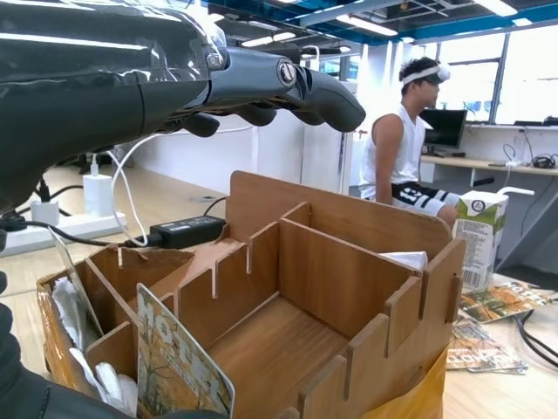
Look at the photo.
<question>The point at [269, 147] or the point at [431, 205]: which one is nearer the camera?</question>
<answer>Comparing how far the point at [269, 147] and the point at [431, 205] are from the camera, the nearer is the point at [269, 147].</answer>
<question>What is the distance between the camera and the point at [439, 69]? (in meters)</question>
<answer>The point at [439, 69] has a depth from the camera of 1.73 m.</answer>
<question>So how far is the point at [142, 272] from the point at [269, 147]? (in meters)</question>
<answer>Straight-line distance, the point at [142, 272] to the point at [269, 147]: 0.28 m.</answer>
